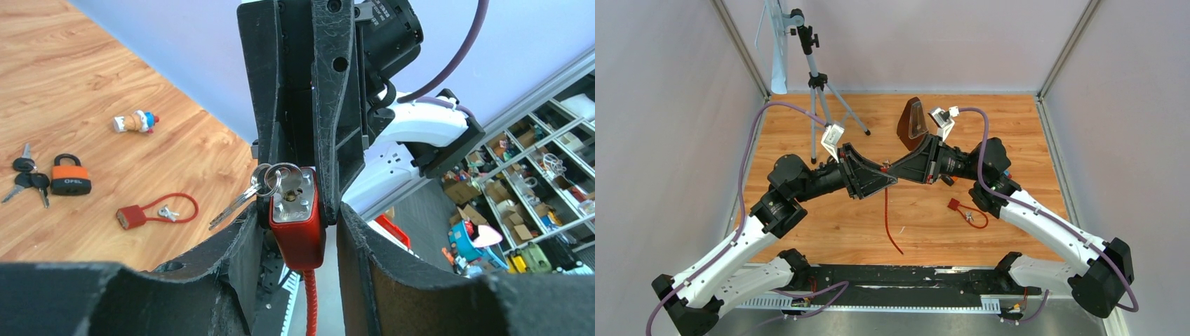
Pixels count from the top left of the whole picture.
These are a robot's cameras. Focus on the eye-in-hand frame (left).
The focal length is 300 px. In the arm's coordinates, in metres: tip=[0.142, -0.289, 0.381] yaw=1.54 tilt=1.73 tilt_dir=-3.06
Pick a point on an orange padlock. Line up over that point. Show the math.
Orange padlock: pixel (69, 178)
Going straight down, the gripper lands at: (300, 206)
Offset right in the image ≈ -0.161 m
Offset up in the image ≈ 0.219 m
Image right, in the arm's axes = (cos(yaw), sin(yaw)) = (cos(1.54), sin(1.54)) = (0.031, 1.000)
Image up, in the arm's axes = (-sin(yaw), cos(yaw)) = (-1.000, 0.031)
Move = offset right * image right + offset up * image up = -0.161 * (0.031, 1.000) + 0.219 * (-1.000, 0.031) = (-0.224, -0.154) m
Goal = tip + move = (0.142, -0.289) + (-0.224, -0.154) = (-0.082, -0.443) m
Distance to move = sqrt((-0.224)^2 + (-0.154)^2) = 0.272 m
Lined up before moving (within 0.02 m)? 0.272 >= 0.02, so no
